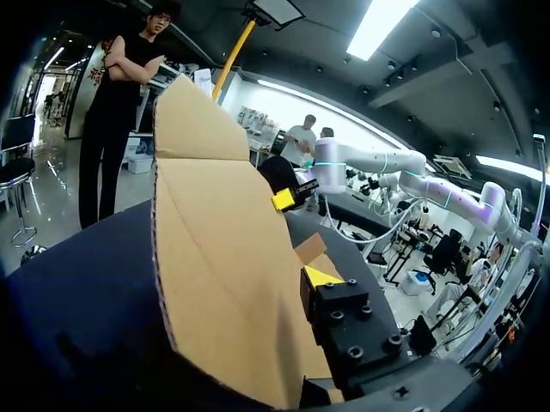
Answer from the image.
The distance from the camera to pixel <142, 114> is 1.89 m.
The distance from the camera to pixel <345, 94> is 3.80 m.
The distance from the camera to pixel <360, 276> is 0.44 m.
The distance from the camera to pixel <412, 313> is 1.38 m.
